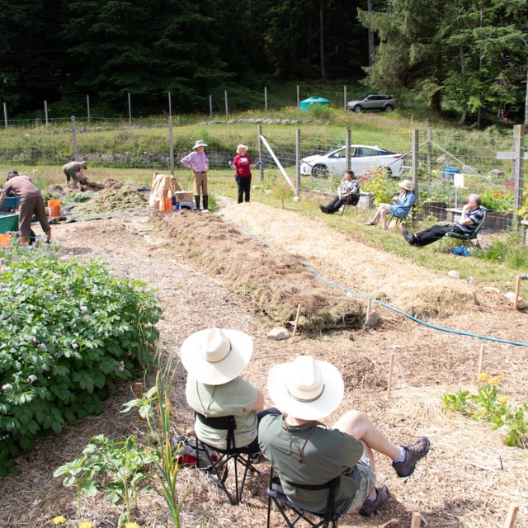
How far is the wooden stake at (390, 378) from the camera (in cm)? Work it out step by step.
Opposite edges: (392, 353), (387, 398)
Real size: about 33.8 cm
Size in the image = sqrt((392 - 387)^2 + (398 - 353)^2) = 45 px
Focal length: about 620 px
Distance = focal length * real size / size in the image = 620 * 33.8 / 45 = 465.7 cm
